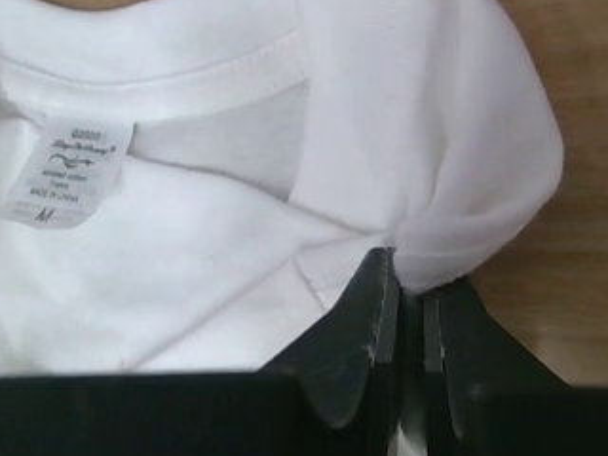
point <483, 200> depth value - 12.8 centimeters
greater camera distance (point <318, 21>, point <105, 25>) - point <105, 25>
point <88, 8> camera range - 19.0 centimeters
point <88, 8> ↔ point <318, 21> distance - 7.2 centimeters
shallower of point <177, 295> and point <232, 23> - point <232, 23>
